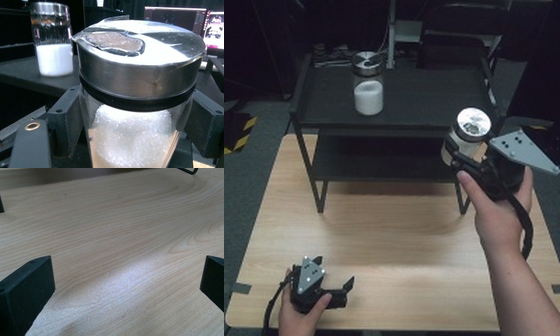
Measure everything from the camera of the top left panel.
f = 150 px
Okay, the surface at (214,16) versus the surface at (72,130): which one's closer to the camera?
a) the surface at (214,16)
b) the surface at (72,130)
b)
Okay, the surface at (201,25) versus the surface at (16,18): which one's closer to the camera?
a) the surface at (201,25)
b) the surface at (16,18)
b)
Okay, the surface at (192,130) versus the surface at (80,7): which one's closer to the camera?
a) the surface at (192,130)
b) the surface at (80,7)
a)
